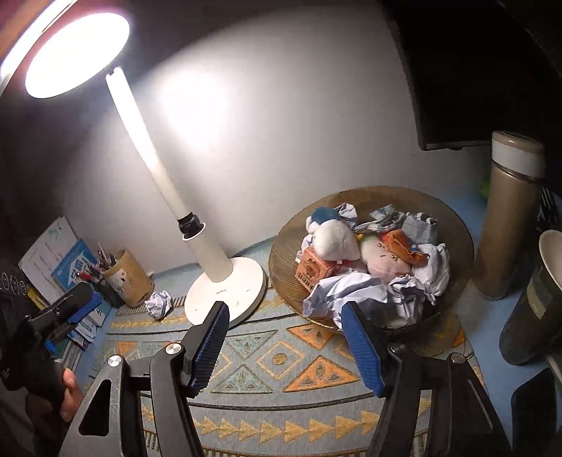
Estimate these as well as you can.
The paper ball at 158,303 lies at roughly 14.2 inches from the camera.
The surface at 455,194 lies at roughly 13.6 inches from the camera.
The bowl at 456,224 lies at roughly 8.6 inches from the camera.
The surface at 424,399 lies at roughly 5.7 inches from the camera.
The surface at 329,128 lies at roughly 11.8 inches from the camera.
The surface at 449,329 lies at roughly 7.4 inches from the camera.
